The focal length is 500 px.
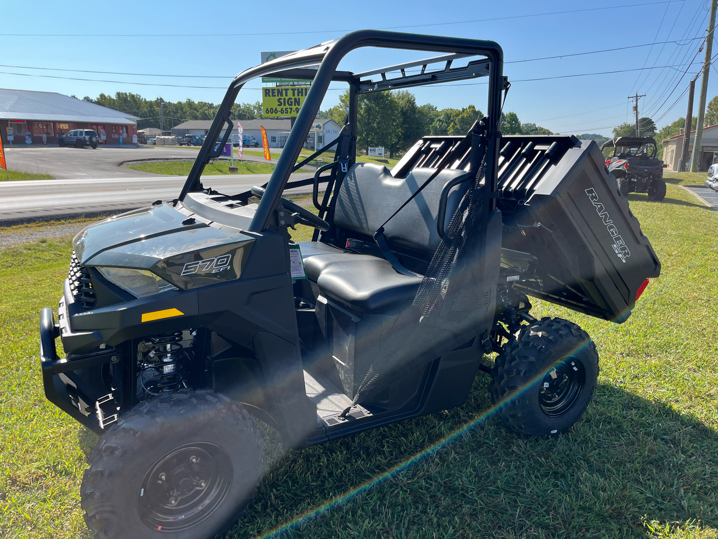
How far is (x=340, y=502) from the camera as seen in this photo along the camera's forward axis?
261 centimetres

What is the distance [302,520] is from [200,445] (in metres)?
0.74

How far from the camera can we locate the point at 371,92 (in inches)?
151

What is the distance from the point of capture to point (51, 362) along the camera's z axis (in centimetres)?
203

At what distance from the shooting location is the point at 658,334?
4.88 metres

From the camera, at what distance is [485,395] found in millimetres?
3721

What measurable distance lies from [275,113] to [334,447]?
17999 mm

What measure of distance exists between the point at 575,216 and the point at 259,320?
189 cm

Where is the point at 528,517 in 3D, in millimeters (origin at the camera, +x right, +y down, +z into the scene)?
(873, 1277, 2555)

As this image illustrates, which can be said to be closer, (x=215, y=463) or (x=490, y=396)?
(x=215, y=463)

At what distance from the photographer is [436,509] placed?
258 cm

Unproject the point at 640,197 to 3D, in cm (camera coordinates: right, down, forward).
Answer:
(984, -253, 1738)

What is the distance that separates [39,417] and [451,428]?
2757 millimetres

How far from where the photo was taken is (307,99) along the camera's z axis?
223 cm

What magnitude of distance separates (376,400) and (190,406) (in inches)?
42.7

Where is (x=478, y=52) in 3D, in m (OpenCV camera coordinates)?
(0.62, -1.13, 2.58)

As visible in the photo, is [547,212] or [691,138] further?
[691,138]

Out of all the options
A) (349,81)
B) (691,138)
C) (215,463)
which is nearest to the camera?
(215,463)

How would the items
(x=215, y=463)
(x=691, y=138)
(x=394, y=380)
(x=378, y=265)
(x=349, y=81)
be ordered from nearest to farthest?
(x=215, y=463), (x=394, y=380), (x=378, y=265), (x=349, y=81), (x=691, y=138)

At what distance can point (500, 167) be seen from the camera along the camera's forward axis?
337 centimetres

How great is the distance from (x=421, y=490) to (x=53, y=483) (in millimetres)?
2012

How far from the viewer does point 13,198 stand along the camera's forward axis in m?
14.1

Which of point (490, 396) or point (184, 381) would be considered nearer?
point (184, 381)
